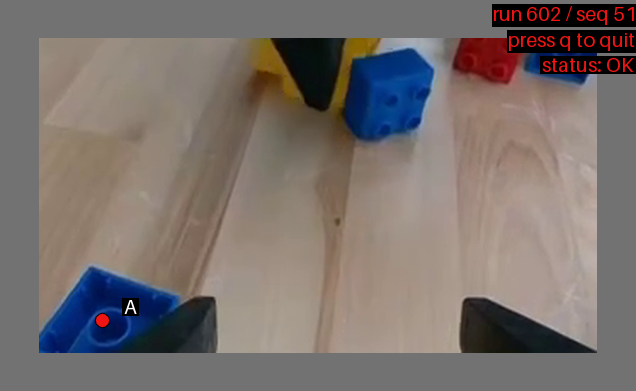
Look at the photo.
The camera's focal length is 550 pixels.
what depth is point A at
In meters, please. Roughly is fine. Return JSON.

{"value_m": 0.16}

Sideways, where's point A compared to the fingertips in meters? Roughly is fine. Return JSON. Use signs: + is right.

{"right_m": -0.07}

